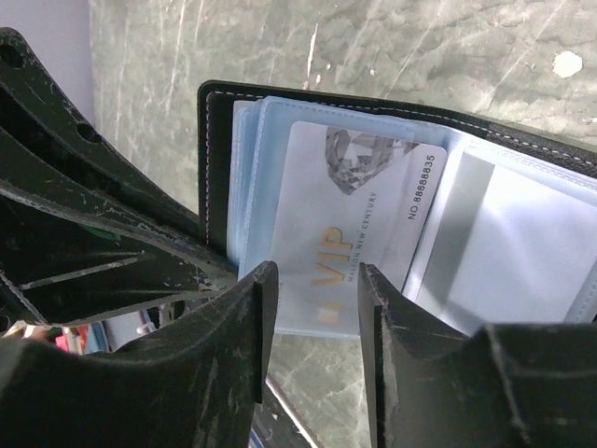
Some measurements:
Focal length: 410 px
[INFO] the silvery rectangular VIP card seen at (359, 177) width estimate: 0.053 m.
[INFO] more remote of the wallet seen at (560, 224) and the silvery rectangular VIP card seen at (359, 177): The silvery rectangular VIP card.
